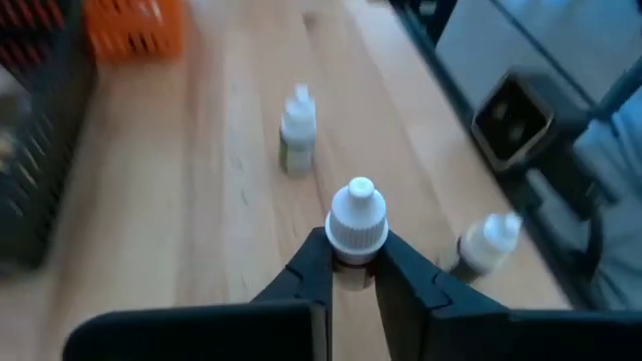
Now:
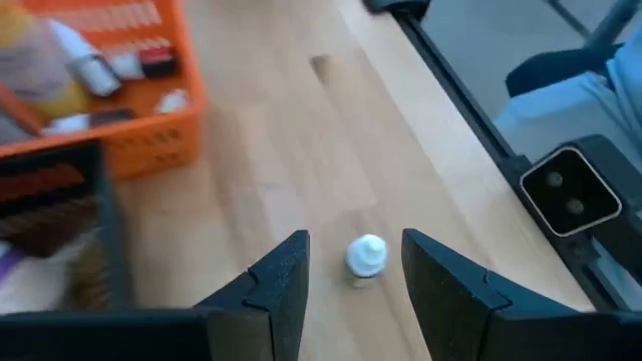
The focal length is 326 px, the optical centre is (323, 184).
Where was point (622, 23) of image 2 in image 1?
[631, 91]
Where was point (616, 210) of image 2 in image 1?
[545, 124]
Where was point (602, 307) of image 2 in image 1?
[539, 242]
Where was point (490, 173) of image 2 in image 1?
[448, 119]
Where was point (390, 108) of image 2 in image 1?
[365, 58]
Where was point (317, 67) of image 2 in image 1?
[307, 21]
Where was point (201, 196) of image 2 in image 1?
[171, 84]
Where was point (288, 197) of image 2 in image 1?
[249, 99]
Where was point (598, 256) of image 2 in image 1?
[542, 198]
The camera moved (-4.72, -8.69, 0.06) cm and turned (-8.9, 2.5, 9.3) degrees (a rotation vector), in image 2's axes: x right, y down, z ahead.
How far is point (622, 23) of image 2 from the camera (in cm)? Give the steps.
Match in image 1: (631, 91)
Lens distortion: small
Without the rotation = (631, 91) rotated by (8.9, -2.5, -9.3) degrees = (602, -12)
Disparity in y = -12 - 23 = -35 px
Pixels from centre = -12 - 184 = -196 px
Depth = (focal length × move down - pixels from centre × move ahead) / disparity = (326 × (-8.69) - (-196) × 0.06) / (-35) = (-2832.94 - (-11.76)) / (-35) = -2821.18 / (-35) = 80.6 cm
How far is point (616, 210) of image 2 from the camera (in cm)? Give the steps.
Match in image 1: (545, 124)
Lens distortion: small
Without the rotation = (545, 124) rotated by (8.9, -2.5, -9.3) degrees = (518, 37)
Disparity in y = 37 - 210 = -173 px
Pixels from centre = 37 - 184 = -147 px
Depth = (focal length × move down - pixels from centre × move ahead) / disparity = (326 × (-8.69) - (-147) × 0.06) / (-173) = (-2832.94 - (-8.82)) / (-173) = -2824.12 / (-173) = 16.3 cm
